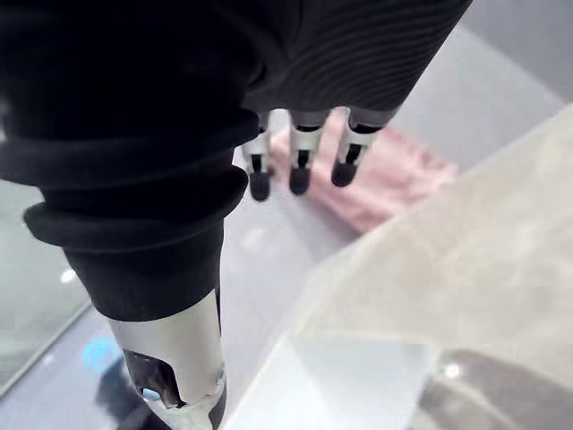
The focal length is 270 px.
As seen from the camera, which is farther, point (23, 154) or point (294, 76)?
point (294, 76)

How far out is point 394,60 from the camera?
0.069 meters

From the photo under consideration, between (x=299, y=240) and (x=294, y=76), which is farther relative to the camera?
(x=299, y=240)

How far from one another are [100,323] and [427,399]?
52.9 centimetres

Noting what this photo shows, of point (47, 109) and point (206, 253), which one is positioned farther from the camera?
point (206, 253)

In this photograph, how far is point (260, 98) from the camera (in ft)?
0.249

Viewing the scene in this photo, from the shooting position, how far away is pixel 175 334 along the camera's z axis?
6.8 cm

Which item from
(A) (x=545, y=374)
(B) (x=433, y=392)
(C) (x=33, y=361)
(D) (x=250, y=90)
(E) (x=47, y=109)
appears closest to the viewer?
(E) (x=47, y=109)

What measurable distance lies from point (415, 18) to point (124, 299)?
0.294 feet

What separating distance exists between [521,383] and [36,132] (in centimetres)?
22.8

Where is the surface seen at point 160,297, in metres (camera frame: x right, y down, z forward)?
(-0.027, 0.016, 0.062)

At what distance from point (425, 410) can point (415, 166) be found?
2.109 feet

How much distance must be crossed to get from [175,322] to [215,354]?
0.082 feet

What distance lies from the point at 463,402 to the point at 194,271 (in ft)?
0.611

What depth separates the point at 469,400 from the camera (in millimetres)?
159

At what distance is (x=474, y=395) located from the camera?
6.27 inches

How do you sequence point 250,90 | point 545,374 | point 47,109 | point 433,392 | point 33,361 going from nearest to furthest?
point 47,109
point 250,90
point 545,374
point 433,392
point 33,361

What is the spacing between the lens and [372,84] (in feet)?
0.249

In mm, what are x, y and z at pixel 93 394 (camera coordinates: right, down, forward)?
(-307, 282, 453)

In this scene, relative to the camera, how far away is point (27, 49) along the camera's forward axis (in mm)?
36

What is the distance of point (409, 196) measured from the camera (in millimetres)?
658

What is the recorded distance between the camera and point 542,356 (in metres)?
0.159

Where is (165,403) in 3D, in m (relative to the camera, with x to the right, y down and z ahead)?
(-0.032, 0.051, 0.078)
